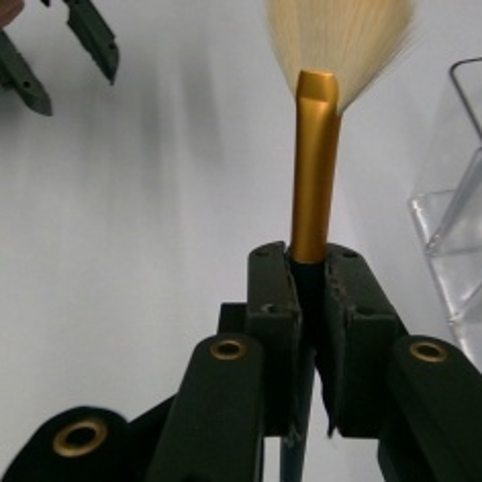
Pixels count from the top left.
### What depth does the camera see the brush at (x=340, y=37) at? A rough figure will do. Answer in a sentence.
In this image, the depth of the brush at (x=340, y=37) is roughly 8 cm.

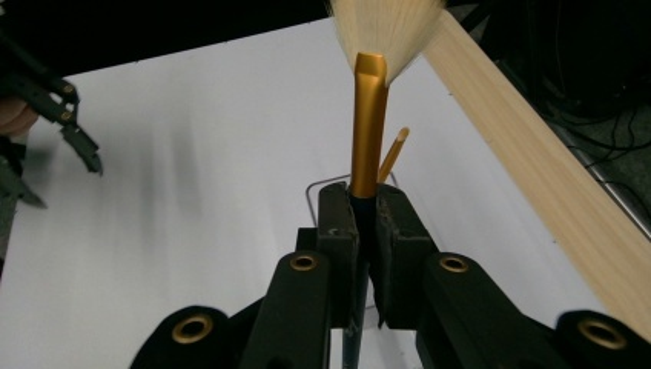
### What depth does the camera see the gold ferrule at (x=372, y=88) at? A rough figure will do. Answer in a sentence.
In this image, the depth of the gold ferrule at (x=372, y=88) is roughly 8 cm.

